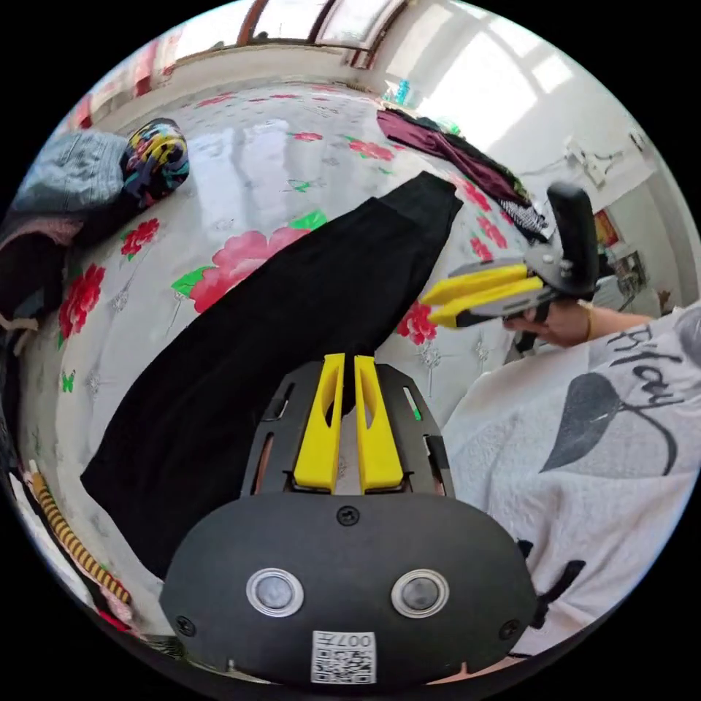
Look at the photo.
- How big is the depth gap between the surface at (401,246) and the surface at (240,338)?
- 4.4 in
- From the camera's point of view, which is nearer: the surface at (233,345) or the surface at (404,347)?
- the surface at (233,345)
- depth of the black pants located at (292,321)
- 9.5 in
